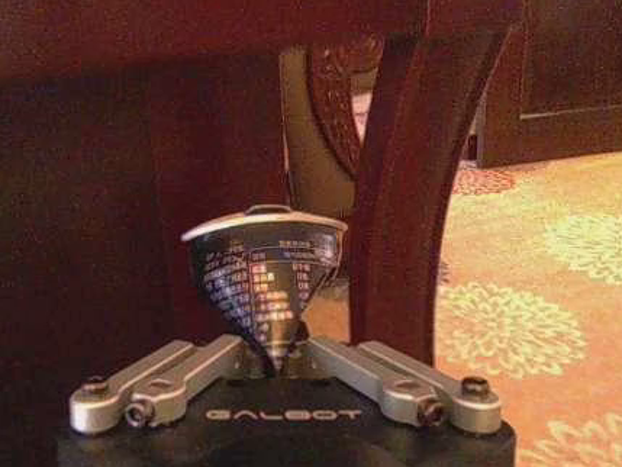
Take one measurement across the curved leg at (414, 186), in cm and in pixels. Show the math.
Actual size ≈ 7.3 cm
Opposite edges: (359, 175), (449, 194)
Size in pixels = √((449 − 359)² + (194 − 175)²) = 92 px
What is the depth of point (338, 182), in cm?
125.3
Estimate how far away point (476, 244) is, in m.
1.48
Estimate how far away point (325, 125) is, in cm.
120.3
